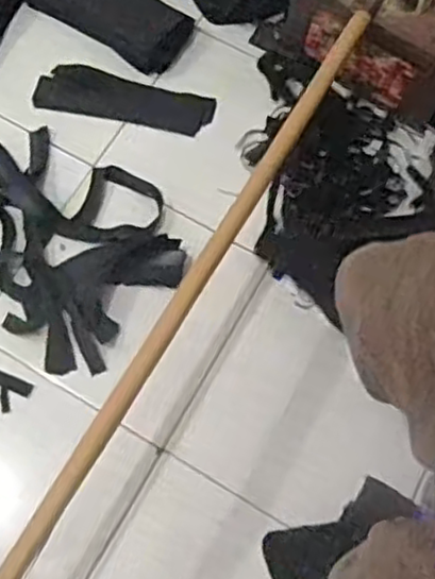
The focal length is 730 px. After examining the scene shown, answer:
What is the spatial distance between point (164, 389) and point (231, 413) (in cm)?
12.4

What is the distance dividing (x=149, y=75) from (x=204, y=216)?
1.140ft

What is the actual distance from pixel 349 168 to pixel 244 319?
381 millimetres

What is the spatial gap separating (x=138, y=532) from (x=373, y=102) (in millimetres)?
930

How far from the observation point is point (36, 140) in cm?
141.5

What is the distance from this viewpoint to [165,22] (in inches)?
60.10

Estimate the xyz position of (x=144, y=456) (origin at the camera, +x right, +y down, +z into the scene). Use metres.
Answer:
(-0.124, 0.280, 1.243)

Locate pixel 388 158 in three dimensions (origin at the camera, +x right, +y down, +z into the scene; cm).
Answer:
(33.9, -26.0, 145.1)

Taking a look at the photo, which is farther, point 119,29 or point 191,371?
point 119,29

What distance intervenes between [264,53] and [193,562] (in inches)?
39.18

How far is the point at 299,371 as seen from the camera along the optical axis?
131.5 centimetres

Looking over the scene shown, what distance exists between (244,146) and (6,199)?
0.478m

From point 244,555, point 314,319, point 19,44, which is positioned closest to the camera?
point 244,555

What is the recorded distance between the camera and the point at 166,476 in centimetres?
123.7

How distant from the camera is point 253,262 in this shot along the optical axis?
134.5 centimetres

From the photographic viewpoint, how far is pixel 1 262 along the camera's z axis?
51.91 inches

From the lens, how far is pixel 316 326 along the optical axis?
4.352 feet

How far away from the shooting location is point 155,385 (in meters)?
1.287

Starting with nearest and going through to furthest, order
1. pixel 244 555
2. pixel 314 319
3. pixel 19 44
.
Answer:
pixel 244 555
pixel 314 319
pixel 19 44

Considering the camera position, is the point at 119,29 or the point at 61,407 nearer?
the point at 61,407

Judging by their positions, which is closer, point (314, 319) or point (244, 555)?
point (244, 555)

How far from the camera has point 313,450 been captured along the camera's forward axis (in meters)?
1.278

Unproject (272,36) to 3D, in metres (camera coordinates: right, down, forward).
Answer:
(0.119, -0.544, 1.540)
